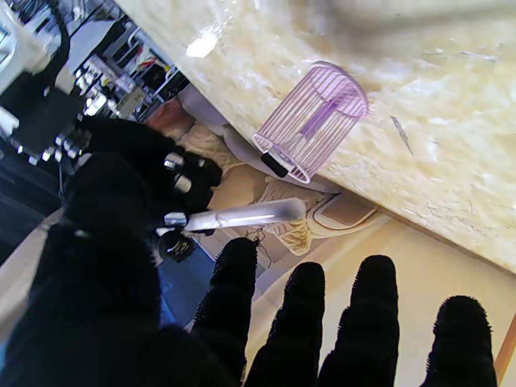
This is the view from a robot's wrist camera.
Question: How wide should I open the fingers to get around the holder, in metres? Digits only.
Answer: 0.078

Question: I'd like the real length of the holder, please. I need it in metres. Digits only.
Answer: 0.118

